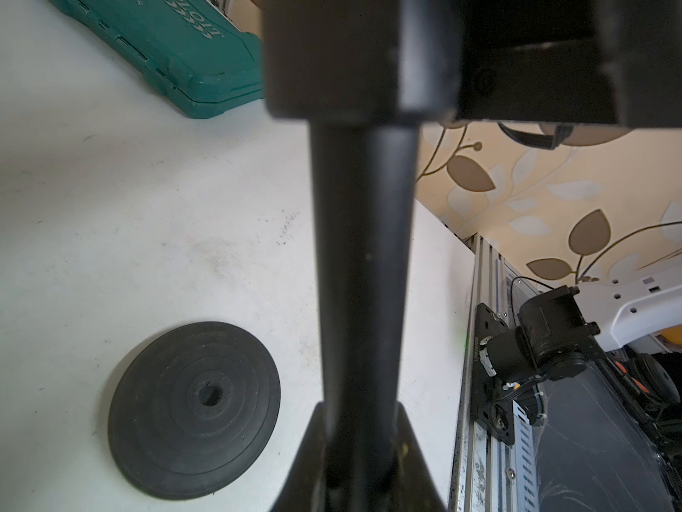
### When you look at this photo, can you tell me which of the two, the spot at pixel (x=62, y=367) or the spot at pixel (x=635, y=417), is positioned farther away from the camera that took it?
the spot at pixel (x=635, y=417)

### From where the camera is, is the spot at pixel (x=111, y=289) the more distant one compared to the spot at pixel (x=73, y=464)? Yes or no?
yes

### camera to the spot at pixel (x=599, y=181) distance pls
50.6 cm

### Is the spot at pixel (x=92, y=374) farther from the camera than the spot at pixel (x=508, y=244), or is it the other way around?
the spot at pixel (x=508, y=244)

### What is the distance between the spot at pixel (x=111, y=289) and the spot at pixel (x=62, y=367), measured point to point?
5.7 cm

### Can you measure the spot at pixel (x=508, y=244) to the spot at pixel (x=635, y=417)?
42.0 cm

